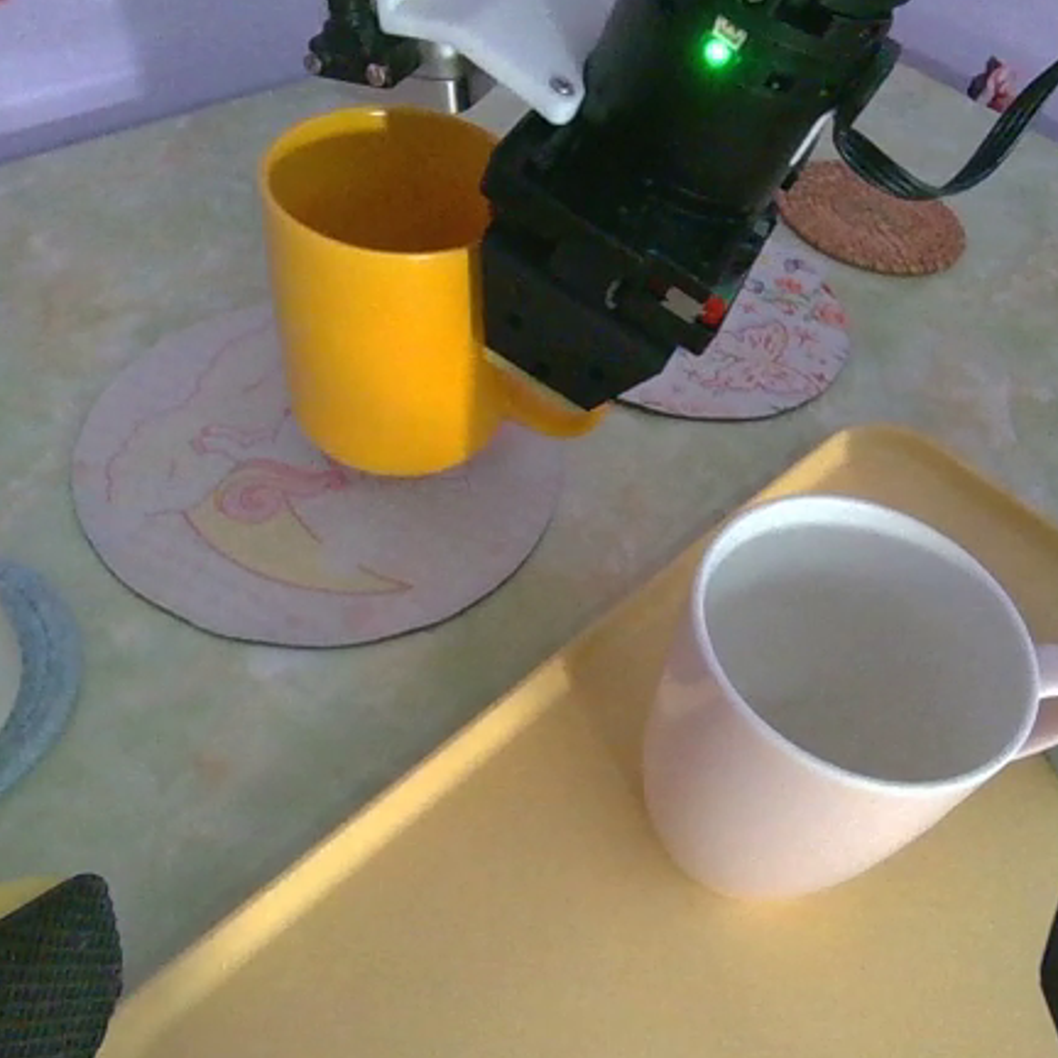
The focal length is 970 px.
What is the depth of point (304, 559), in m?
0.333
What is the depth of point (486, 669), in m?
0.319
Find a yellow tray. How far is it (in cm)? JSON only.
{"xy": [517, 961], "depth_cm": 25.9}
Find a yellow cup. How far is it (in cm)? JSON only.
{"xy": [371, 300], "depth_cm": 26.8}
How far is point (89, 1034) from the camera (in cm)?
9.7
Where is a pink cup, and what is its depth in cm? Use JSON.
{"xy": [860, 691], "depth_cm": 27.1}
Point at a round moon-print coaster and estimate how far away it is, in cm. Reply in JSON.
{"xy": [309, 532], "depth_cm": 34.1}
